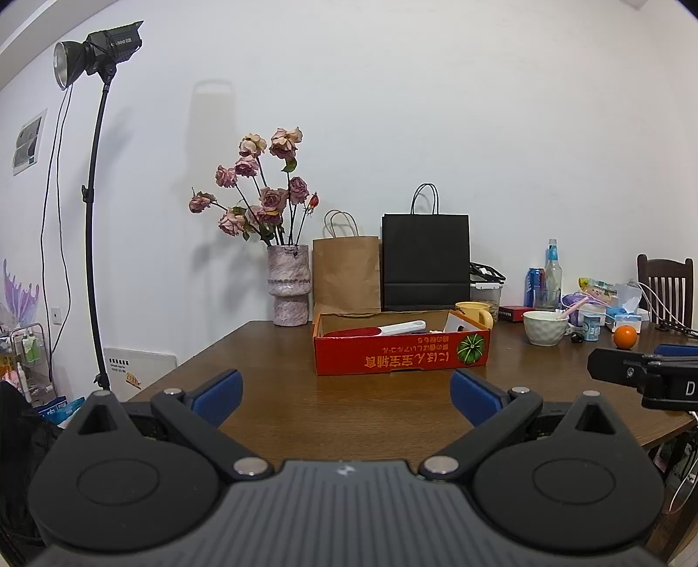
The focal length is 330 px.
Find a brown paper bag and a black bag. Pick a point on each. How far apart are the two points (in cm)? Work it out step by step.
Brown paper bag: at (345, 262), depth ≈ 97.9 cm
Black bag: at (425, 272), depth ≈ 91.3 cm
Offset across the image ≈ 23.2 cm
Depth offset = 97.9 - 91.3 = 6.6 cm
Straight-line distance = √(offset across the image² + depth offset²) = √(23.2² + 6.6²) = 24.1 cm
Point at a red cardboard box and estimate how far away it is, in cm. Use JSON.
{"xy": [461, 345], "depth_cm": 56.7}
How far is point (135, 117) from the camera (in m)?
1.02
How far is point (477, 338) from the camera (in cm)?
56.7
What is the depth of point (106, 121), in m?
1.03
